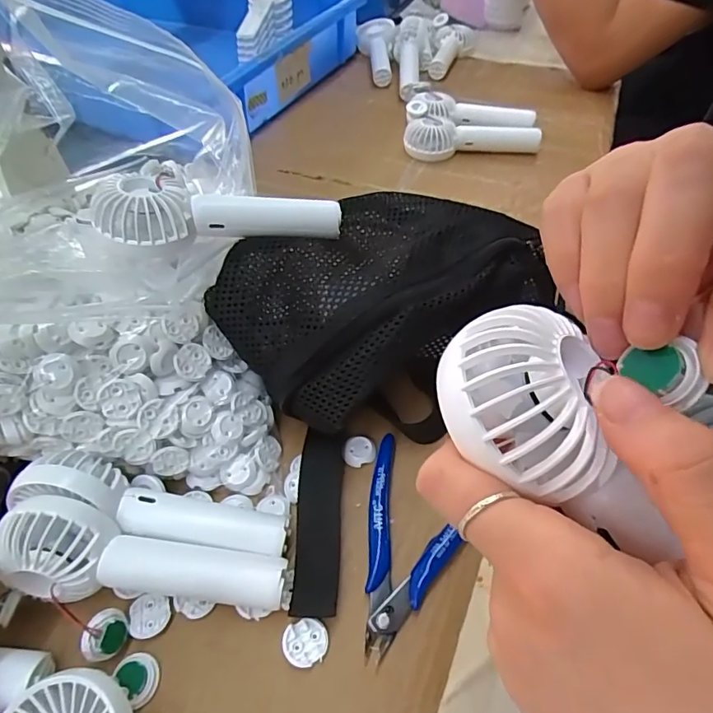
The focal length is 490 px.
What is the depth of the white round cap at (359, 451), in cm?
31.4
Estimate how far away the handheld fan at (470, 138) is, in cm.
54.7
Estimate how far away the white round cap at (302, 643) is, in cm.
24.6
